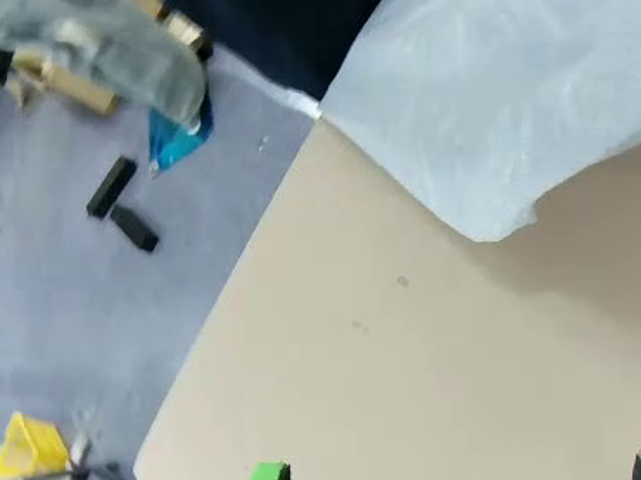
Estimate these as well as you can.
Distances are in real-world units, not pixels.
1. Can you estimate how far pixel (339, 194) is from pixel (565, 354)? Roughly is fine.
26 cm.
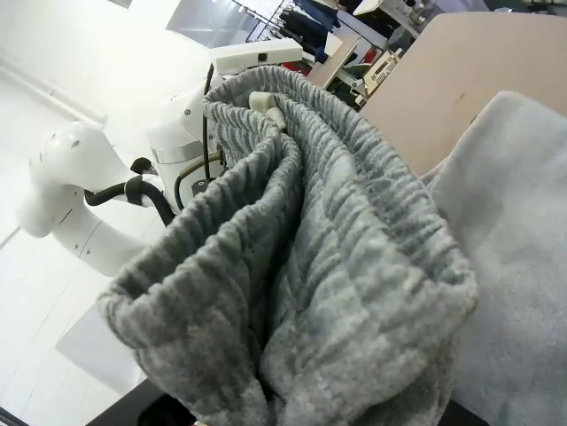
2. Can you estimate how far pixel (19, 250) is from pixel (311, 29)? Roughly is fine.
398 cm.
